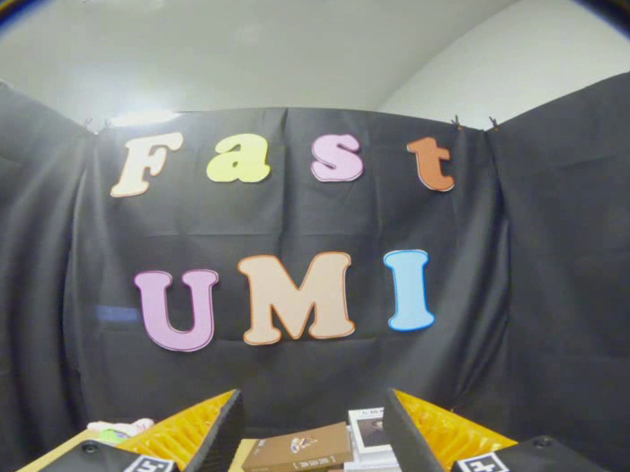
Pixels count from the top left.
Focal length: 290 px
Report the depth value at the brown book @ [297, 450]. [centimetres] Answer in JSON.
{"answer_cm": 51}
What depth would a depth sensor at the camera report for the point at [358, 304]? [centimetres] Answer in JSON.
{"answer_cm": 96}
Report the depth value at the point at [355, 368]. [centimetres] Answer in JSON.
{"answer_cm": 88}
